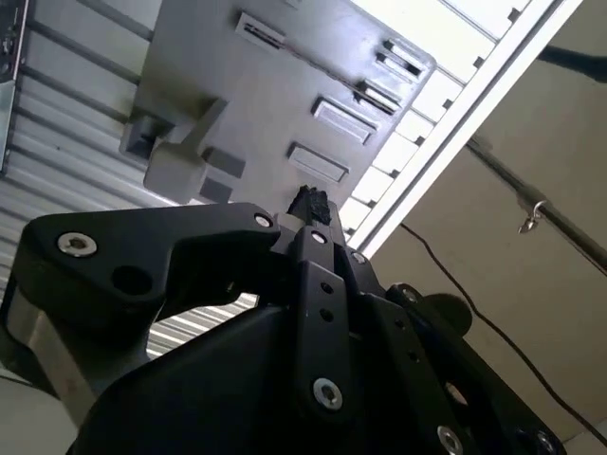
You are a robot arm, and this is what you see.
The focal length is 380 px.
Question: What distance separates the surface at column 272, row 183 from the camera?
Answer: It's about 37.1 centimetres away.

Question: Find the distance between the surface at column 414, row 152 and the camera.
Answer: I'd estimate 36.0 centimetres.

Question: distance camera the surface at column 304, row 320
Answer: Roughly 7.7 centimetres.

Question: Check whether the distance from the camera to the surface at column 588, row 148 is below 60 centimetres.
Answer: No.

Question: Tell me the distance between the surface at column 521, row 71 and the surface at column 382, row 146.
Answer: It's about 13.2 centimetres.

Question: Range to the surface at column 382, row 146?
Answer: The surface at column 382, row 146 sits about 35.1 centimetres away.

